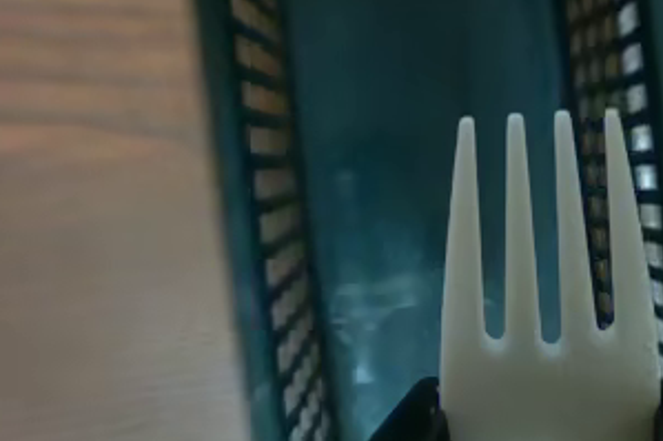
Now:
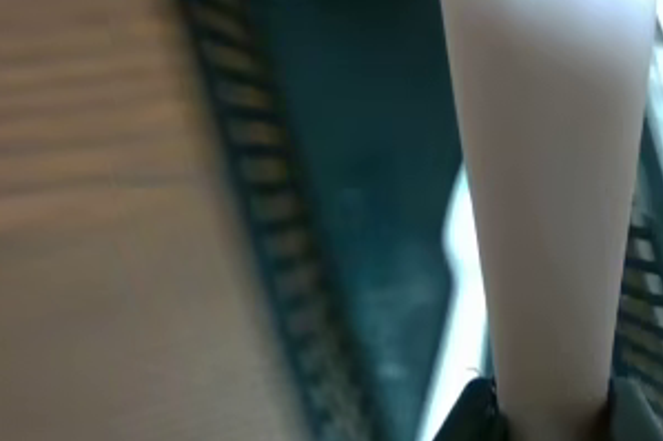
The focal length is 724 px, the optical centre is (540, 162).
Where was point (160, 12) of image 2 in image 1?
out of view
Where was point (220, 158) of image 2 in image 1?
[217, 119]
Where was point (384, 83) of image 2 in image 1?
[406, 66]
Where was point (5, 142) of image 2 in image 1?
out of view
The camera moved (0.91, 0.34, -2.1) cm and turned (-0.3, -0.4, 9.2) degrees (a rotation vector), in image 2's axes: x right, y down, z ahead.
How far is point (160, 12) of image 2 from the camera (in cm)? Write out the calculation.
Same point in image 1: out of view, so can't triangulate
Depth ≈ 27.9 cm
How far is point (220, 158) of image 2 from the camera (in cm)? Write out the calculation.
Same point in image 1: (217, 119)
Lens distortion: small
With the camera's turn undone = (217, 119) rotated by (0.3, 0.4, -9.2) degrees = (220, 167)
Shift in y = 167 − 158 = 9 px, too small to triangulate
Depth ≈ 20.1 cm
